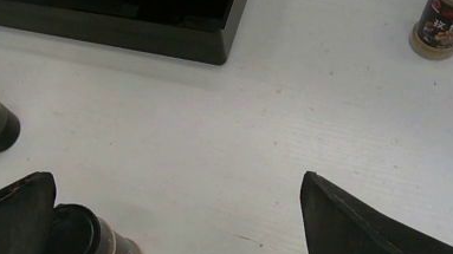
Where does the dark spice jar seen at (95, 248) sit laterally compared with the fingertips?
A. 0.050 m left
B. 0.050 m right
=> A
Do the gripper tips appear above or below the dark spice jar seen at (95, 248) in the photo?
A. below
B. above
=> B
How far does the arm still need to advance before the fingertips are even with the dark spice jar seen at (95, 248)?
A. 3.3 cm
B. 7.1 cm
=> A
